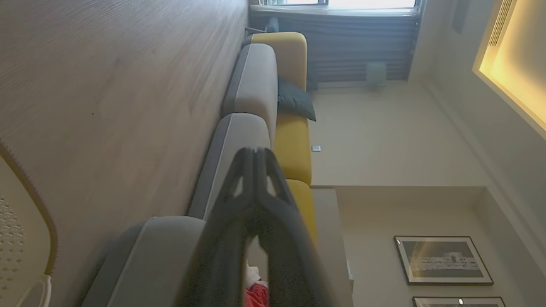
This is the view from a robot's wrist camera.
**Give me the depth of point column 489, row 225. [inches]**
117.0 in.

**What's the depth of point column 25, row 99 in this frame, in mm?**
548 mm.

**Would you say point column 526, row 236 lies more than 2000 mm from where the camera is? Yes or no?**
Yes.

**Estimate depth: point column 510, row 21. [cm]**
307.9 cm.

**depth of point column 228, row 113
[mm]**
2047 mm.

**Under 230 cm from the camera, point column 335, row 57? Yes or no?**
No.

